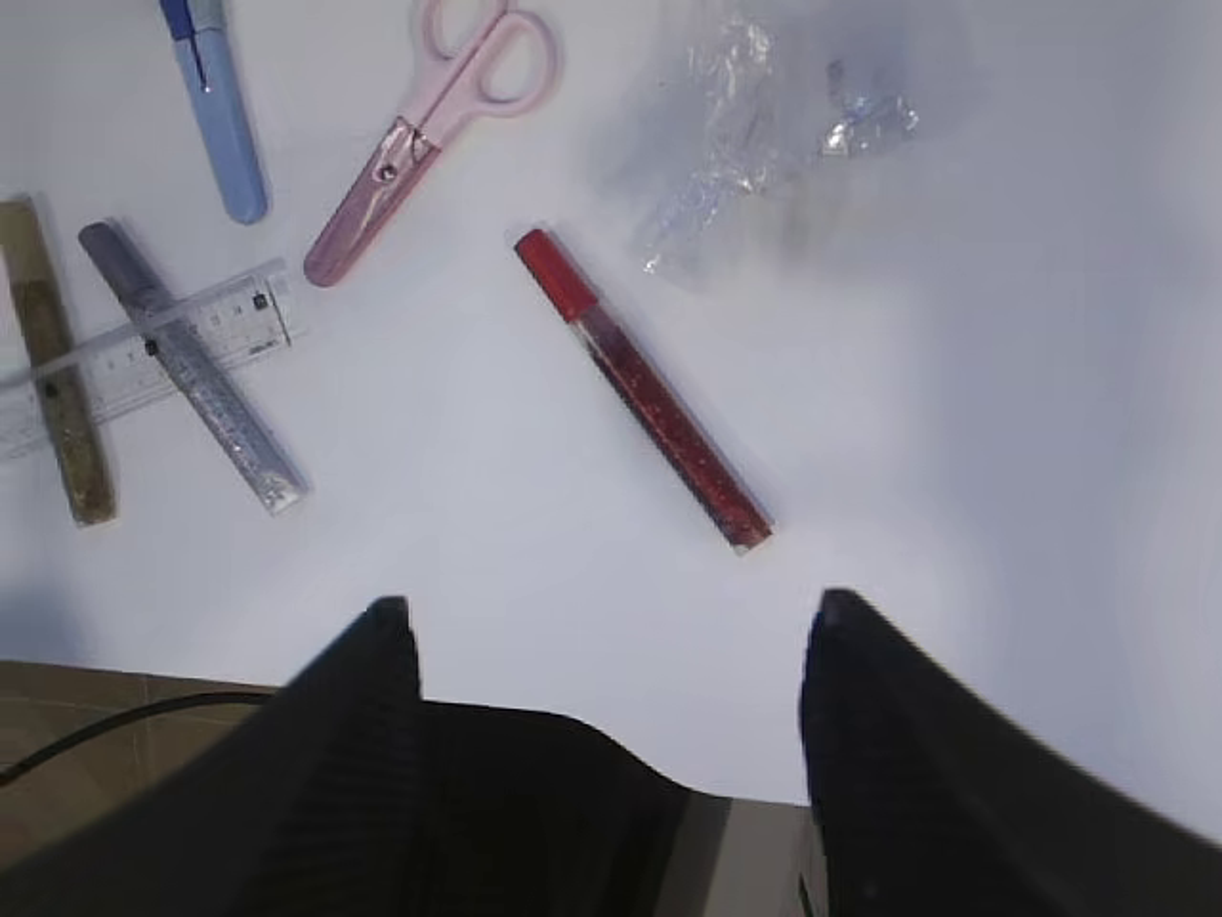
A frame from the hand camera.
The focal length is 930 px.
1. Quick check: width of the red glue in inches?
0.6 inches
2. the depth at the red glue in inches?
12.5 inches
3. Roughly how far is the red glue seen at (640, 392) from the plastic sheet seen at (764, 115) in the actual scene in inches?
3.8 inches
